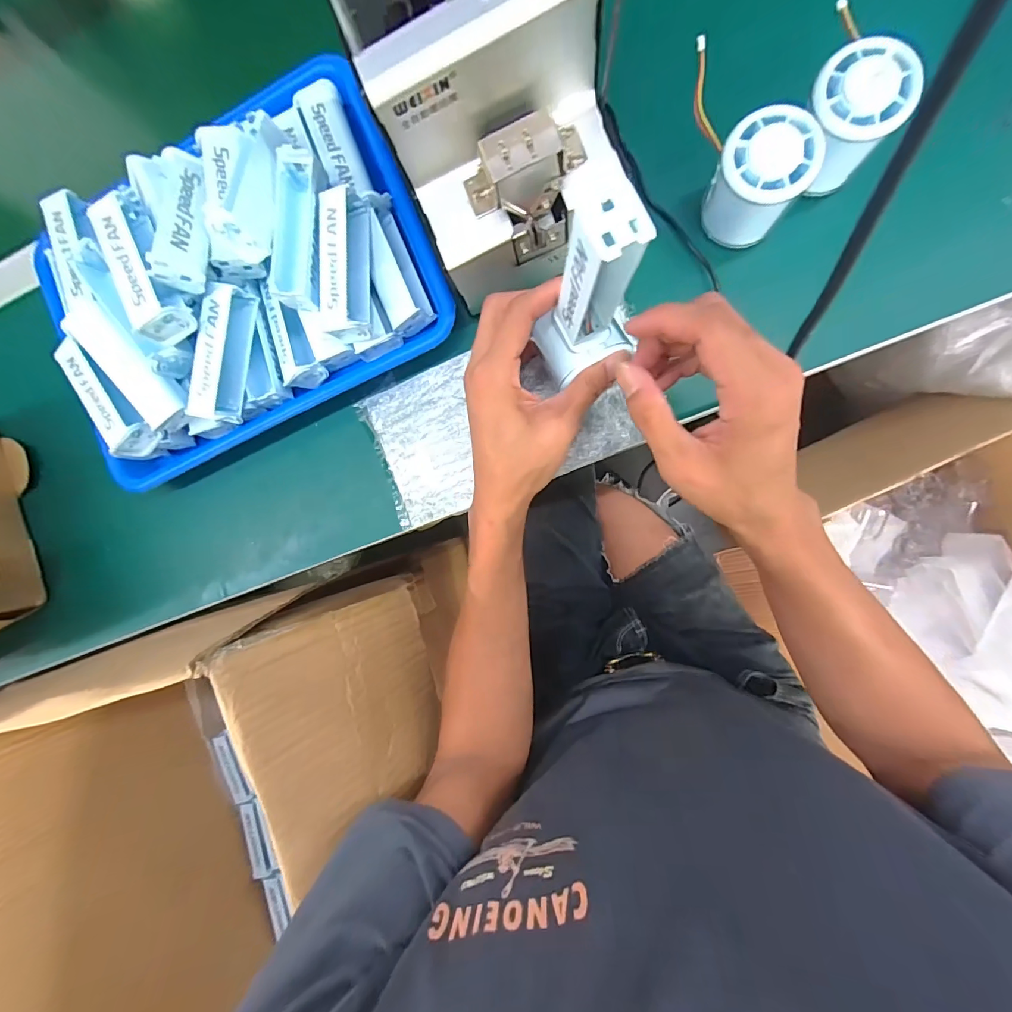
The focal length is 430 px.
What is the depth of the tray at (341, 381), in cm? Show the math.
Edges: (57, 329), (394, 156)
True size ≈ 29.8 cm
Size in pixels = √((394 - 57)² + (329 - 156)²) = 379 px
Depth = focal length × true size / size in pixels = 430 × 29.8 / 379 = 33.8 cm
